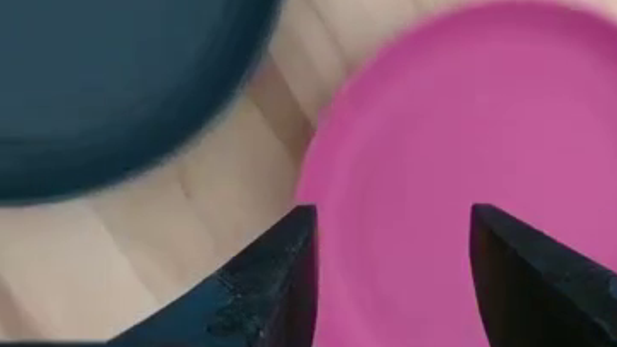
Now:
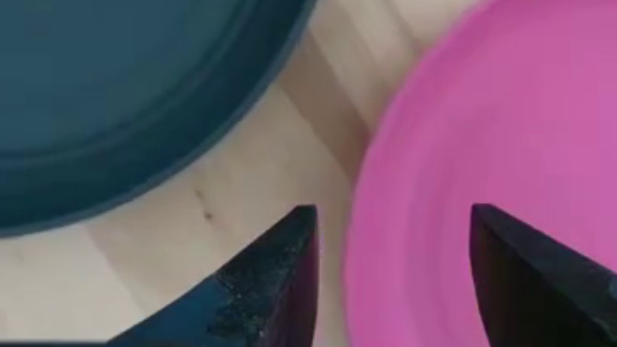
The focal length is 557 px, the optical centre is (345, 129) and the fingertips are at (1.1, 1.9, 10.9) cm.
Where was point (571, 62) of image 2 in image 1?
[470, 81]
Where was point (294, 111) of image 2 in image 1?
[256, 112]
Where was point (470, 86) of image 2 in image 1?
[390, 98]
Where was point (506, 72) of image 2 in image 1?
[419, 88]
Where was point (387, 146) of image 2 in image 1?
[325, 144]
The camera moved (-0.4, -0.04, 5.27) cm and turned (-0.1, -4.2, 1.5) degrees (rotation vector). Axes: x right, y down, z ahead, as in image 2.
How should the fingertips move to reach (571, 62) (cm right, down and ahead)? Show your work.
Match in image 1: (470, 81)
Lens distortion: small
Corrected for the turn = (470, 81) rotated by (0.1, 4.2, -1.5) degrees = (512, 75)
Disparity in x = 512 - 571 = -59 px
Pixels from centre = 512 - 345 = 167 px
Depth = (focal length * move right - pixels from centre * move ahead) / disparity = (557 * (-0.4) - 167 * 5.27) / (-59) = (-222.8 - 880.09) / (-59) = -1102.89 / (-59) = 18.7 cm
Right of the camera = (x - centre x) * depth / focal length = (571 - 345) * 18.7 / 557 = 7.6 cm
Down from the camera = (y - centre y) * depth / focal length = (62 - 129) * 18.7 / 557 = -2.2 cm
Offset = (right, down, depth) - fingertips = (7.6, -2.2, 18.7) - (1.1, 1.9, 10.9) = (6.5, -4.1, 7.8) cm
Is that point where the fingertips would close? no
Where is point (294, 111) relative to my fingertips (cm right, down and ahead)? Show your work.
Match in image 1: (256, 112)
Lens distortion: small
Corrected for the turn = (256, 112) rotated by (0.1, 4.2, -1.5) degrees = (297, 113)
Disparity in x = 297 - 294 = 3 px, too small to triangulate
Depth ~ 17.5 cm
Right of the camera = (x - centre x) * depth / focal length = (294 - 345) * 17.5 / 557 = -1.6 cm
Down from the camera = (y - centre y) * depth / focal length = (111 - 129) * 17.5 / 557 = -0.6 cm
Offset = (right, down, depth) - fingertips = (-1.6, -0.6, 17.5) - (1.1, 1.9, 10.9) = (-2.7, -2.5, 6.6) cm
Is that point where the fingertips would close? no
